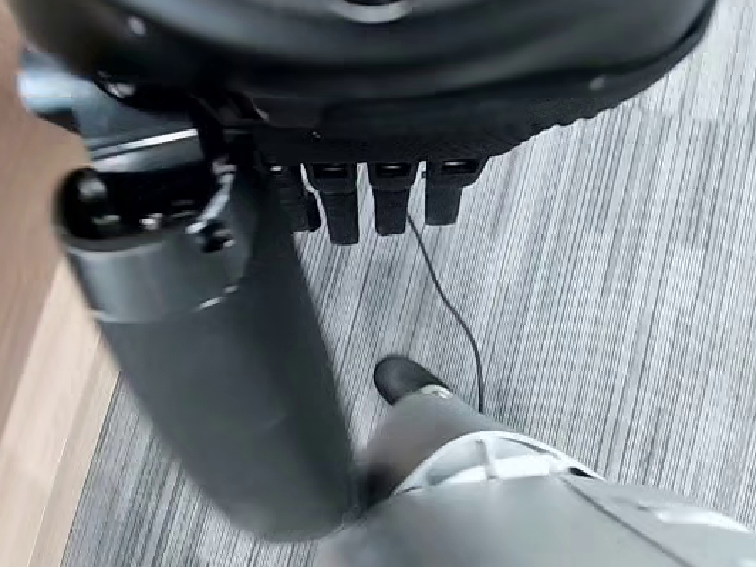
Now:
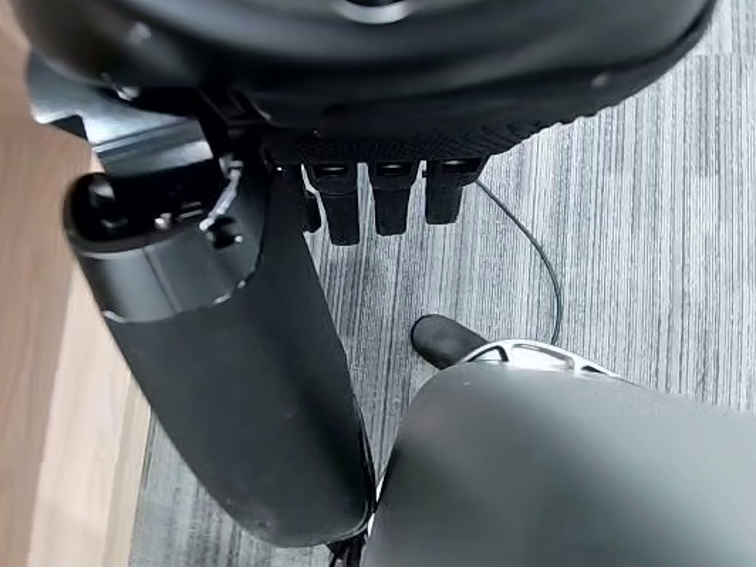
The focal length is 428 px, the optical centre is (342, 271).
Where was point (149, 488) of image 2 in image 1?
[102, 457]
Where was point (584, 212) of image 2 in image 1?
[556, 266]
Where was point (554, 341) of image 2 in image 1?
[502, 392]
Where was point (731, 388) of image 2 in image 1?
[676, 474]
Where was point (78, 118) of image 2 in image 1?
on the gripper
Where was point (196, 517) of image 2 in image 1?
[138, 493]
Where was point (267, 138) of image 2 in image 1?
on the gripper
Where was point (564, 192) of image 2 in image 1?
[538, 243]
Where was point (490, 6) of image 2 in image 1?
on the gripper
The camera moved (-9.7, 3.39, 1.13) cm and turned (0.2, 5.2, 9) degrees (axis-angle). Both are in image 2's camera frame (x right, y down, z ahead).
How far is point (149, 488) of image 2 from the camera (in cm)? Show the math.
In image 1: (102, 457)
Lens distortion: small
With the camera's turn undone = (102, 457) rotated by (-0.2, -5.2, -9) degrees = (83, 509)
Disparity in x = 83 - 149 = -66 px
Pixels from centre = 83 - 342 = -259 px
Depth = (focal length · move right - pixels from centre · move ahead) / disparity = (428 · (-9.7) - (-259) · 1.13) / (-66) = (-4151.6 - (-292.67)) / (-66) = -3858.93 / (-66) = 58.5 cm
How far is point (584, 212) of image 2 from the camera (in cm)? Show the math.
In image 1: (556, 266)
Lens distortion: small
With the camera's turn undone = (556, 266) rotated by (-0.2, -5.2, -9) degrees = (506, 239)
Disparity in x = 506 - 584 = -78 px
Pixels from centre = 506 - 342 = 164 px
Depth = (focal length · move right - pixels from centre · move ahead) / disparity = (428 · (-9.7) - 164 · 1.13) / (-78) = (-4151.6 - 185.32) / (-78) = -4336.92 / (-78) = 55.6 cm
